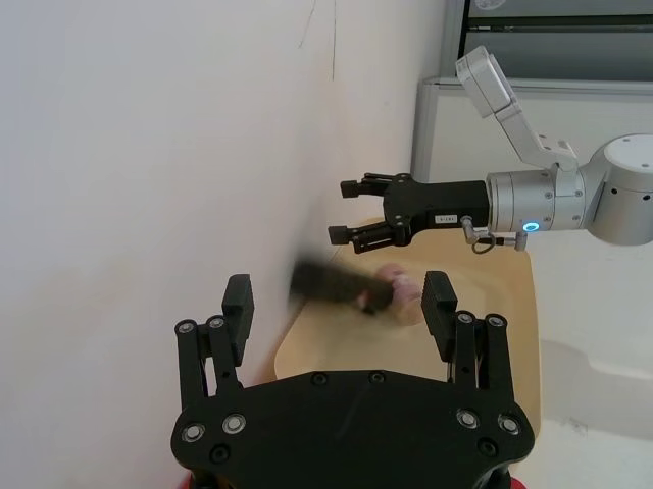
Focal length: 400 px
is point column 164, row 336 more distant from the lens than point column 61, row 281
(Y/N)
Y
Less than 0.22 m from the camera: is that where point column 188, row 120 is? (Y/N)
N
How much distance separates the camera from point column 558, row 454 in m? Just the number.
0.469
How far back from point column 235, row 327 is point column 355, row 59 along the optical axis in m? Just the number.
0.493
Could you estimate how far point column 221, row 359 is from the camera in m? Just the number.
0.141
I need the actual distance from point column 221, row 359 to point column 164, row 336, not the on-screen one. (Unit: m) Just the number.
0.172
